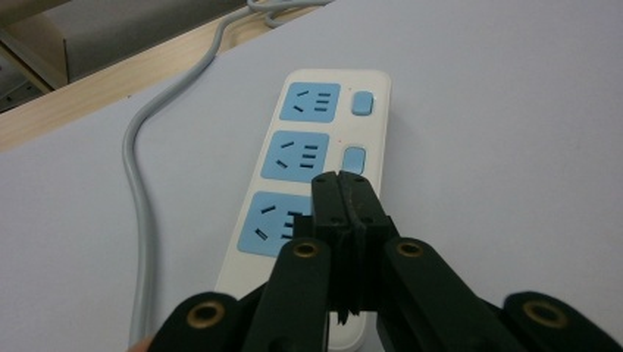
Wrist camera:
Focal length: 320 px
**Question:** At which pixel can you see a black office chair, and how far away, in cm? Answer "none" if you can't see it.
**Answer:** none

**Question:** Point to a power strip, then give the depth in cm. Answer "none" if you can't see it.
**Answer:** [316, 145], 18.2 cm

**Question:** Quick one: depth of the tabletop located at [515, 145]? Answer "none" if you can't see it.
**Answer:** Roughly 19.8 cm

